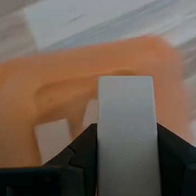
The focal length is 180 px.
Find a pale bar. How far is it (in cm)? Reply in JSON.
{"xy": [126, 132], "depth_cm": 8.4}
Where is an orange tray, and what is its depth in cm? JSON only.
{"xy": [9, 94], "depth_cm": 16.9}
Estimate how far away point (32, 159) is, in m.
0.160
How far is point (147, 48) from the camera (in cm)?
18.6
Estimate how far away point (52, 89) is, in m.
0.173
